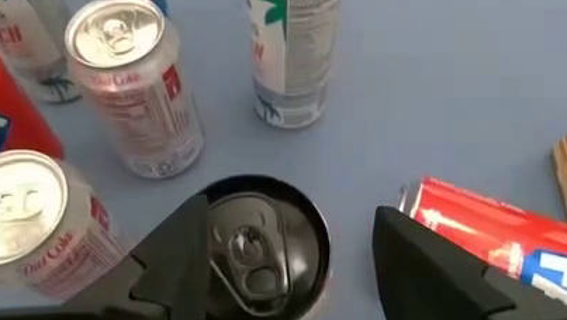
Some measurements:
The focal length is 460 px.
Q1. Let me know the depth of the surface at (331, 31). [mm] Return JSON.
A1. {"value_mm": 280}

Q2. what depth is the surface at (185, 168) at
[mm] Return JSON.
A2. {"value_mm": 331}

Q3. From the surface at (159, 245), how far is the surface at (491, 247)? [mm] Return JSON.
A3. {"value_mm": 229}

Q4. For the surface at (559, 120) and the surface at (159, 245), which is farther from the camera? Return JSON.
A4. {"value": "surface at (559, 120)"}

